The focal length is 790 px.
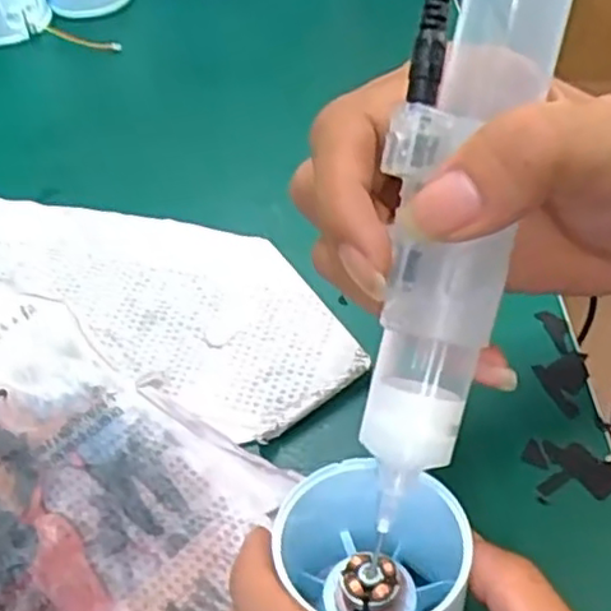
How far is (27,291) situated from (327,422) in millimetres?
149

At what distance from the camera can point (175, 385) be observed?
0.998 ft

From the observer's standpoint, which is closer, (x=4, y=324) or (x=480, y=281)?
(x=480, y=281)

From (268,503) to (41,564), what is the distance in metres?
0.078

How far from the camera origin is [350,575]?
0.213m

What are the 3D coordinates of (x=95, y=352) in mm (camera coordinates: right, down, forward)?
(-86, 19, 317)

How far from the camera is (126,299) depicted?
1.108ft

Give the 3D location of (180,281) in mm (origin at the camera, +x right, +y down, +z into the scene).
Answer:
(-55, -10, 345)

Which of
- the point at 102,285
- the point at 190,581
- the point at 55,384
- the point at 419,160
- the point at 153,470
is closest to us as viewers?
the point at 419,160

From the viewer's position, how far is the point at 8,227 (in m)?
0.372

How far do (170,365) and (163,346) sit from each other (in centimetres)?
1.1

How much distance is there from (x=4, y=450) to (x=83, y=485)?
0.118 ft

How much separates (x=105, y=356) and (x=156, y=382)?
0.028 m

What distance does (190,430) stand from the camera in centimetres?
28.9

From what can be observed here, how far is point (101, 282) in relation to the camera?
34.4 centimetres

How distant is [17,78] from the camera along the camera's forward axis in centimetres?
50.0

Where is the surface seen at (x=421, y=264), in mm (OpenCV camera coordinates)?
(28, -10, 191)

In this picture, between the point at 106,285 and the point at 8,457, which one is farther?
the point at 106,285

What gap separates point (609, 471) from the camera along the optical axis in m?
0.269

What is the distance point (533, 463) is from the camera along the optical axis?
27.3cm

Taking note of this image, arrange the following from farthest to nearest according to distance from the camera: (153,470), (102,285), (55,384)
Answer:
1. (102,285)
2. (55,384)
3. (153,470)

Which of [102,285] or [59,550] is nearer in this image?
[59,550]

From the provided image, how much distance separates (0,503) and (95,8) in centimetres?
36.1
